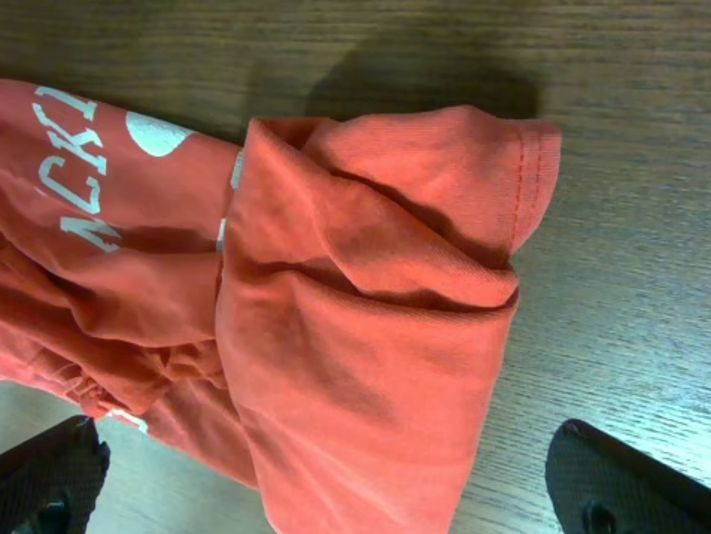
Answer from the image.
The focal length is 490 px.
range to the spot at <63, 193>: 9.2 in
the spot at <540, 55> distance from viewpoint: 6.3 in
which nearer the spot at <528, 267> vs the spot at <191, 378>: the spot at <528, 267>
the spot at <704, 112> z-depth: 5.9 in
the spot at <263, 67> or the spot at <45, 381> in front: the spot at <263, 67>
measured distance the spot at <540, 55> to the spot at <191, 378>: 8.2 in
